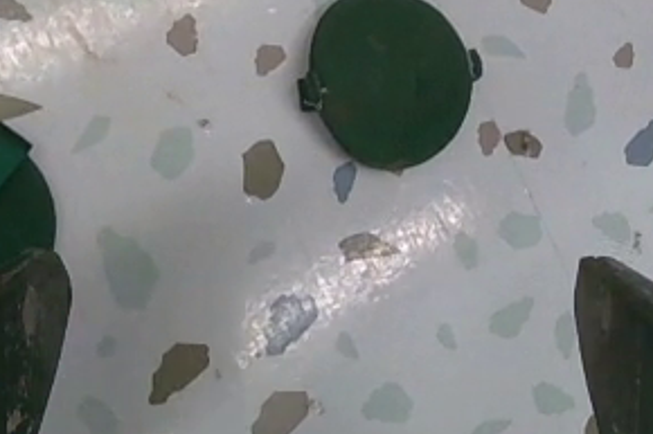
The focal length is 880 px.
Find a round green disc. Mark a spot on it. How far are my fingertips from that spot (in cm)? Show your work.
Where the fingertips would meet: pixel (319, 278), depth ≈ 14.8 cm
Round green disc: pixel (392, 79), depth ≈ 25.4 cm
Ahead = object depth - fingertip depth = 25.4 - 14.8 = 10.6 cm
Right of the fingertips ≈ 1.5 cm
Down from the fingertips ≈ -4.0 cm
Straight-line distance = √(ahead² + right² + down²) = √(10.6² + 1.5² + (-4.0)²) = 11.4 cm
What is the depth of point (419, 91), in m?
0.257
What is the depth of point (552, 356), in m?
0.273
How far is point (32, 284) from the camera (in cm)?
13.3
